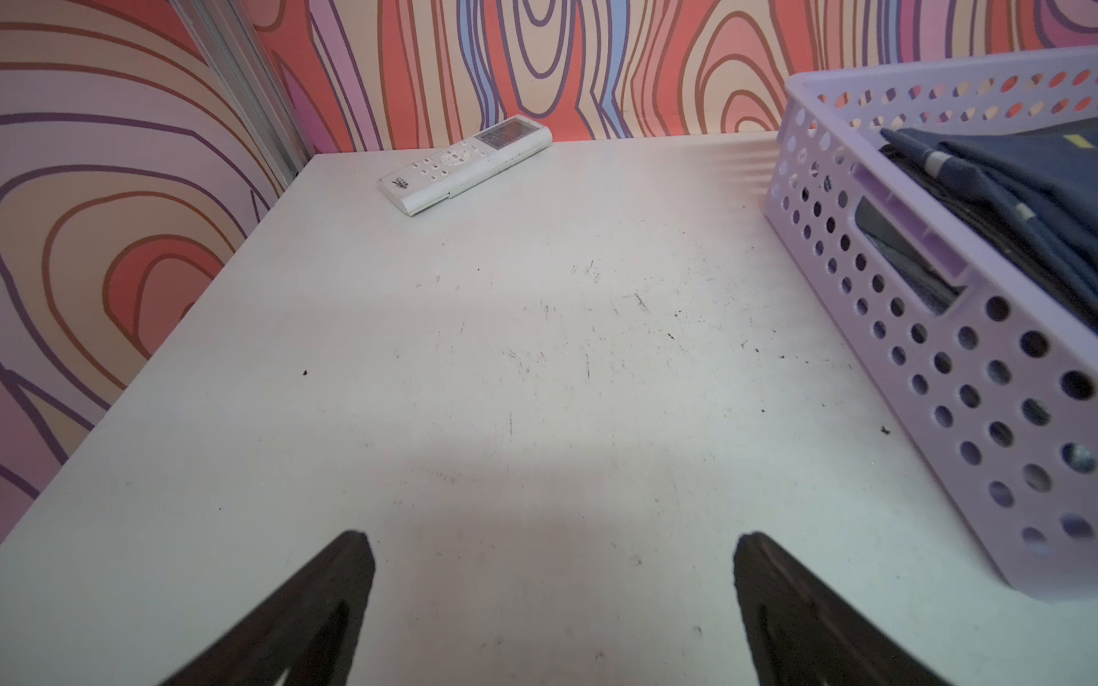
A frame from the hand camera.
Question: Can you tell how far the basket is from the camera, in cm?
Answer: 13.8

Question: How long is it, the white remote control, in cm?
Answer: 15.5

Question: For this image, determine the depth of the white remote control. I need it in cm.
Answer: 33.1

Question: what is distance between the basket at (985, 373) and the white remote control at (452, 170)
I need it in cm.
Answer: 34.3

